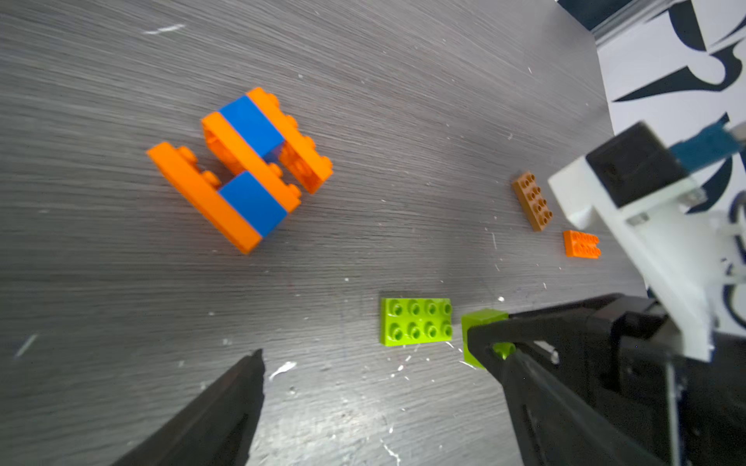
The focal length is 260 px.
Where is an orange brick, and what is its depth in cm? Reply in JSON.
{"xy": [540, 216], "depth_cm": 31.4}
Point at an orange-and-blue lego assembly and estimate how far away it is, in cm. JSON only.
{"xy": [252, 136], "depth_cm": 14.9}
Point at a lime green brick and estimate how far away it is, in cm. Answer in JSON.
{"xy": [415, 321], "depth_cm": 20.2}
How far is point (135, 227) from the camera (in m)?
0.141
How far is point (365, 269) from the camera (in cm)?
20.2
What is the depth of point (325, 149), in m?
0.204
